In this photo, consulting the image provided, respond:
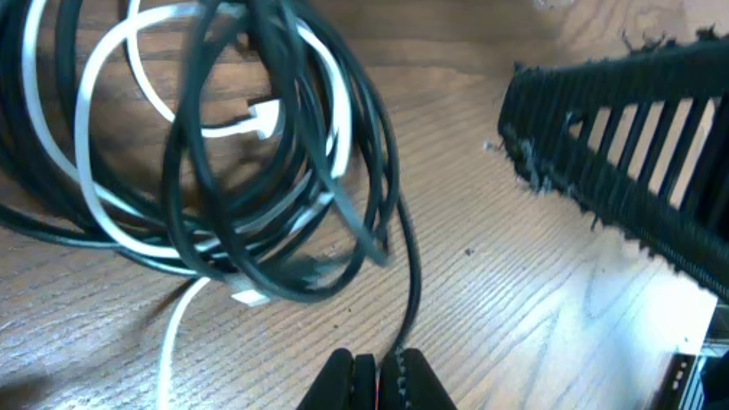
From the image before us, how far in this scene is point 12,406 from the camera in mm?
127

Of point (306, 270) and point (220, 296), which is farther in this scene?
point (306, 270)

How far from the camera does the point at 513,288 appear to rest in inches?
12.19

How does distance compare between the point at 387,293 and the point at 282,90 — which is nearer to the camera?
the point at 282,90

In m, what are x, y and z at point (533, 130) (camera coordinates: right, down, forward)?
(0.036, -0.016, 0.098)

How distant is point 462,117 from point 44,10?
21.1cm

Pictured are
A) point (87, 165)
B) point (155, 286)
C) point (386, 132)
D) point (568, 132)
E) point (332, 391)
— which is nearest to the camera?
point (332, 391)

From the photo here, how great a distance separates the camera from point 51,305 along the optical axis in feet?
0.443

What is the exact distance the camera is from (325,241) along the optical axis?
0.670 ft

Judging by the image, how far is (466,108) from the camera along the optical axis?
0.942 ft

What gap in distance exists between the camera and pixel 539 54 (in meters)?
0.362

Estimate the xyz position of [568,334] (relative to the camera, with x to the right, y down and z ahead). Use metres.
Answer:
(0.160, 0.102, 0.362)

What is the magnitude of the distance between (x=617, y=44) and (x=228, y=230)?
49.9 cm

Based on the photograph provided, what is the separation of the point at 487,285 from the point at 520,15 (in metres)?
0.204

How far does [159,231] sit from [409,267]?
5.05 inches

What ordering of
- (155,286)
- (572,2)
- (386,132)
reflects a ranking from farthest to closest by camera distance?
(572,2), (386,132), (155,286)

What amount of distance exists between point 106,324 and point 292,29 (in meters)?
0.125

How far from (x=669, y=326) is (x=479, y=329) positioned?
0.413 meters

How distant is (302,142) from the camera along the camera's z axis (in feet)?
0.606

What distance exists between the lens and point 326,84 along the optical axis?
203 millimetres

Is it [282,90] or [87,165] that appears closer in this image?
[87,165]

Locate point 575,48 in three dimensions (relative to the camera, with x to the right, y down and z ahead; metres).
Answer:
(0.189, -0.140, 0.414)

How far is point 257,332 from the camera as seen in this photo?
0.586 feet
